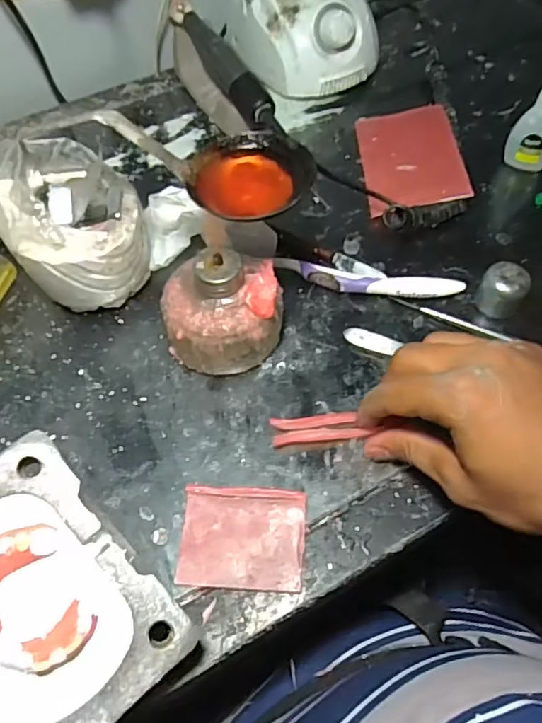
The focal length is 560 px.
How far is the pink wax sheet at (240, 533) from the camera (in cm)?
31.4
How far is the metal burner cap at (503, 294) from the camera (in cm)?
38.4
